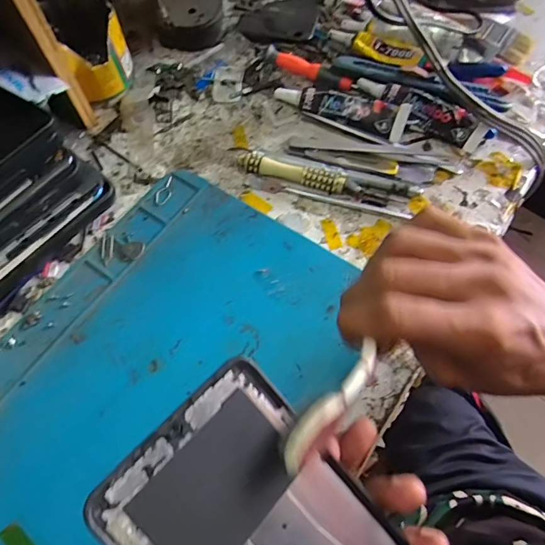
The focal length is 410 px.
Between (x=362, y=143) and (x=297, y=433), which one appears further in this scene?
(x=362, y=143)

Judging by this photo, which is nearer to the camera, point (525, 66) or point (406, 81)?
point (406, 81)

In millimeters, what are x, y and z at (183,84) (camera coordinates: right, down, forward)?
(-79, -167, 366)

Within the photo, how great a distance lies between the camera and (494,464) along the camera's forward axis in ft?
1.67

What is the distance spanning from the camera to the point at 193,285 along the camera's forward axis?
282 mm

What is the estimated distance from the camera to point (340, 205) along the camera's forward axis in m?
0.31

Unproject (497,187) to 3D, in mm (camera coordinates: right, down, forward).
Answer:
(171, -65, 315)

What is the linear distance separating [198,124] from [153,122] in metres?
0.04

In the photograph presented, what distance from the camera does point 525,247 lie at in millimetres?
1312

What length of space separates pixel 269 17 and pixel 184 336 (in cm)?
32.1

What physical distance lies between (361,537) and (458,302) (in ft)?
0.33

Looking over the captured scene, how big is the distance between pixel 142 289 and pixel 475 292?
0.666 ft

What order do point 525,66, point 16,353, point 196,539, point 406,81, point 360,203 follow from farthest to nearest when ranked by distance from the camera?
1. point 525,66
2. point 406,81
3. point 360,203
4. point 16,353
5. point 196,539

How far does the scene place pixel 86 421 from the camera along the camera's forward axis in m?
0.25

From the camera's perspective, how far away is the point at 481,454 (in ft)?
1.71

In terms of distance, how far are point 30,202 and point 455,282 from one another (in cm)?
24.0

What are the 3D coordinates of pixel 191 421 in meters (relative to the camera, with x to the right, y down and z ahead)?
(-0.029, 0.053, 0.147)

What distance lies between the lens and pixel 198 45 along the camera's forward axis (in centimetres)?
38.8

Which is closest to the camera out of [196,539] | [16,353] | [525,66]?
[196,539]

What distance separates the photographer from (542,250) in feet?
4.26

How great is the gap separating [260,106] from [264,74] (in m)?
0.04

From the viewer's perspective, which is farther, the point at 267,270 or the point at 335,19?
the point at 335,19

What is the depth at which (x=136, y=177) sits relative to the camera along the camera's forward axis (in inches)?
12.76
